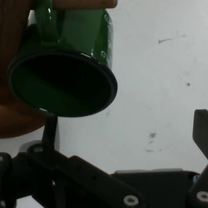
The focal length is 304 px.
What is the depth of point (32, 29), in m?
0.25
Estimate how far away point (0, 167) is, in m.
0.12
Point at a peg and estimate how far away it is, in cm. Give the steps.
Position in the image: (84, 1)
Opposite edges: (53, 2), (117, 1)
Size in pixels = sqrt((117 - 53)^2 + (2 - 1)^2) = 64 px
Actual size ≈ 4.6 cm
Distance = focal length * actual size / size in pixels = 304 * 4.6 / 64 = 21.8 cm
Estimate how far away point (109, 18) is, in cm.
26.9
